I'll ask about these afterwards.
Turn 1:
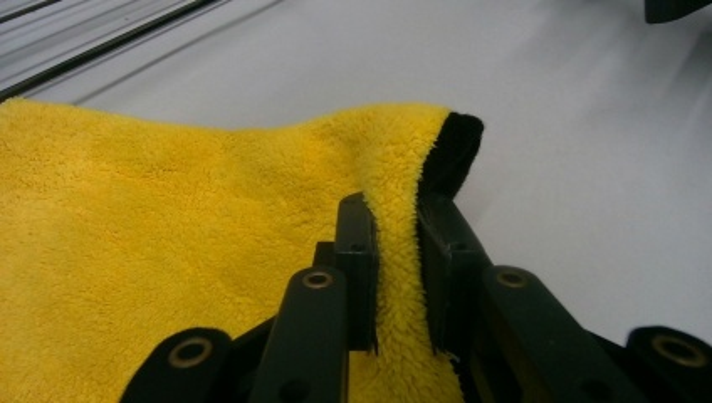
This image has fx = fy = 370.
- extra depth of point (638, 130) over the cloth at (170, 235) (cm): 8.5
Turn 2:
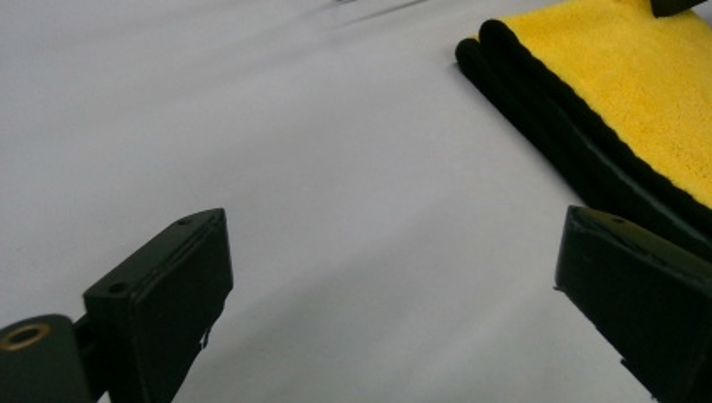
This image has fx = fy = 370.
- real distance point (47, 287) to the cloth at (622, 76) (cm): 28.2
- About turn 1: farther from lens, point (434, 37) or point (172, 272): point (434, 37)
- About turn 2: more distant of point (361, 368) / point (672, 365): point (361, 368)
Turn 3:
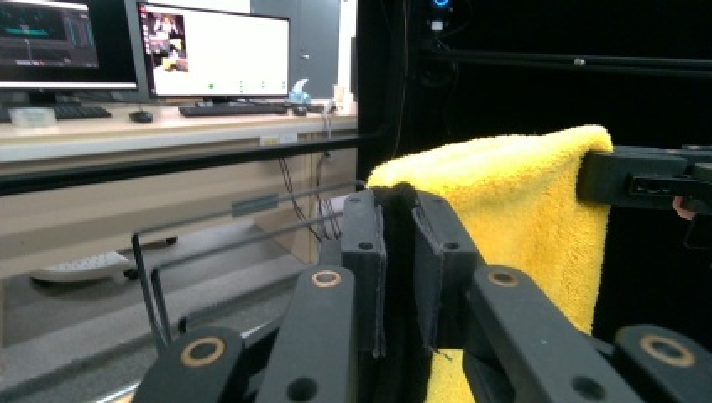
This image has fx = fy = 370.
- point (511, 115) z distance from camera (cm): 124.3
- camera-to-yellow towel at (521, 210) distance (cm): 16.8
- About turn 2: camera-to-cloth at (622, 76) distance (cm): 19.9
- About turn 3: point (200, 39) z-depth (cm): 150.9
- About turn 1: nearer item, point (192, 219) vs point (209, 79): point (192, 219)
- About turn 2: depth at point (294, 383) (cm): 11.7
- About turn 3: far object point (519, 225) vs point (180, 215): point (180, 215)
